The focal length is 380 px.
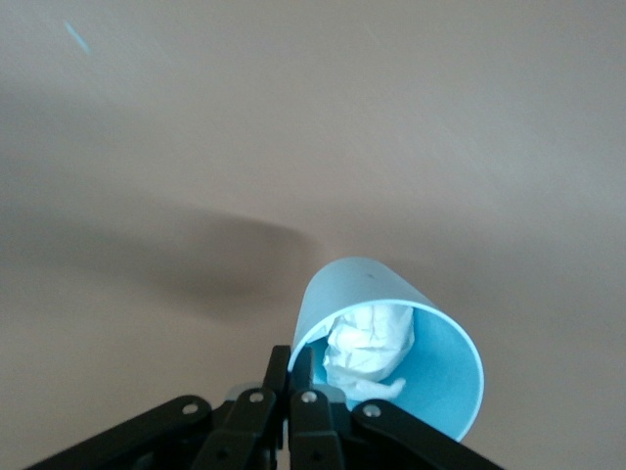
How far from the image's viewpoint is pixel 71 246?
0.829 feet

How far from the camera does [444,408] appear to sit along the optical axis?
161mm

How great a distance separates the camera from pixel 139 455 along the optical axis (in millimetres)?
93

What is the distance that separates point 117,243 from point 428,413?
0.218 m

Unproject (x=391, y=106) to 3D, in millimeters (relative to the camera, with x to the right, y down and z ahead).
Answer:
(51, -90, 256)

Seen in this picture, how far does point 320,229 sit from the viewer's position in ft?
0.894

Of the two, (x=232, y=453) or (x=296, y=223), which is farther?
(x=296, y=223)

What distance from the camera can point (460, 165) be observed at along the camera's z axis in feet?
0.898

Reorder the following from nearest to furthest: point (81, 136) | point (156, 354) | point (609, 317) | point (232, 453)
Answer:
point (232, 453), point (81, 136), point (156, 354), point (609, 317)

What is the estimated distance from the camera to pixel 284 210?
10.45 inches

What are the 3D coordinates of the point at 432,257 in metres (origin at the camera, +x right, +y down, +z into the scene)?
(0.089, 0.014, 0.290)

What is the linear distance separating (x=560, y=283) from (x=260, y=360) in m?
0.253

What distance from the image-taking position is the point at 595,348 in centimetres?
33.3

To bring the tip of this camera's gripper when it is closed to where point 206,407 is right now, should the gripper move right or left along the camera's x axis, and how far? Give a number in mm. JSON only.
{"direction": "left", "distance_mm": 22}

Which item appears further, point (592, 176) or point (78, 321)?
point (592, 176)

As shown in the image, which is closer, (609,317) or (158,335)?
(158,335)

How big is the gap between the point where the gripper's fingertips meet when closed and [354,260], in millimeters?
101

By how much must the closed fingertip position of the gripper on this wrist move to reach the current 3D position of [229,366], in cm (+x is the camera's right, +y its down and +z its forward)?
(-5.7, 3.6, 12.8)

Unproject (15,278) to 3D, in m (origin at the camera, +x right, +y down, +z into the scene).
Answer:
(-0.203, 0.026, 0.253)

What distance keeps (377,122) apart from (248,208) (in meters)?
0.105

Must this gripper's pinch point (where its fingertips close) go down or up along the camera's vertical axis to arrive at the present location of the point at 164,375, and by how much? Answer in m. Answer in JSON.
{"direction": "down", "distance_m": 0.041}

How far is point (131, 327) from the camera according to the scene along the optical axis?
0.273 m

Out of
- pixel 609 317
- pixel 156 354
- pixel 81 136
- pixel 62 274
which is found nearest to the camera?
pixel 81 136

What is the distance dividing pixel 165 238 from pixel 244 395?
16.9cm

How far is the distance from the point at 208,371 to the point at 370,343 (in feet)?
0.522

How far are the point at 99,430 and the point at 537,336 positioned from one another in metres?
0.365

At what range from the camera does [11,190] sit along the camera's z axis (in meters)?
0.239
